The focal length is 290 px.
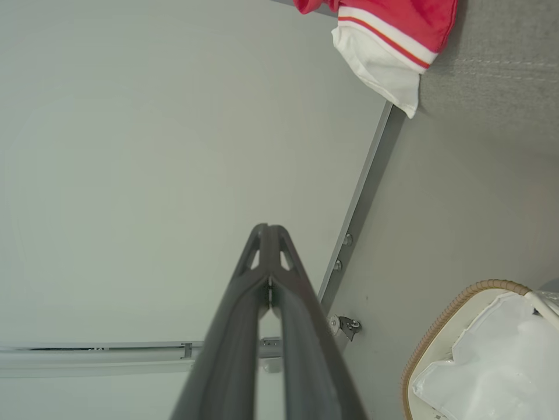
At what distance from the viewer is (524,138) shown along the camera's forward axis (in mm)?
204

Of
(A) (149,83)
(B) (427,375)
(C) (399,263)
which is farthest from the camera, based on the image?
(C) (399,263)

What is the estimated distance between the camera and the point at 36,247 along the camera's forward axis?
65.8cm

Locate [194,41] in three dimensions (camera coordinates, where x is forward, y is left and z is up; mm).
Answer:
(581, 170, 338)

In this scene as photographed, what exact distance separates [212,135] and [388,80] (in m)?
0.463

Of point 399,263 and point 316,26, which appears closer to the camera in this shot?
point 316,26

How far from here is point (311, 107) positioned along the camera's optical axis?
0.677 meters

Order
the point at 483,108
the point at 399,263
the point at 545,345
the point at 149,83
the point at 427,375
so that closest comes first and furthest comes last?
the point at 483,108 → the point at 545,345 → the point at 427,375 → the point at 149,83 → the point at 399,263

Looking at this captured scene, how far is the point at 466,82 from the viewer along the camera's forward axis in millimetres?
213

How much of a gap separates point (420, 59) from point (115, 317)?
95.3cm

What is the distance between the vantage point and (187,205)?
72.1 centimetres

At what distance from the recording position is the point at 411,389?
441mm

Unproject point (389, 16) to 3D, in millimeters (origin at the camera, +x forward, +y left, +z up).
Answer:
(238, -87, 153)

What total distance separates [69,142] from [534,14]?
0.747 metres

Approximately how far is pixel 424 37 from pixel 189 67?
51.5 cm

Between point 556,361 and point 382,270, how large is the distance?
18.30 inches

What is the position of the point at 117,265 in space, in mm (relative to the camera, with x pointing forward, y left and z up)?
(746, 448, -151)

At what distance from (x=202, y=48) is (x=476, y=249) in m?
0.670

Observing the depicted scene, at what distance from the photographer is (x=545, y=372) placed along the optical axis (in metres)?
0.353

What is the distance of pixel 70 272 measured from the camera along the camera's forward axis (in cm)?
71.6

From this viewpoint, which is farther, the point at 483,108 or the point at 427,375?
the point at 427,375

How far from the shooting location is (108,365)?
2.547ft
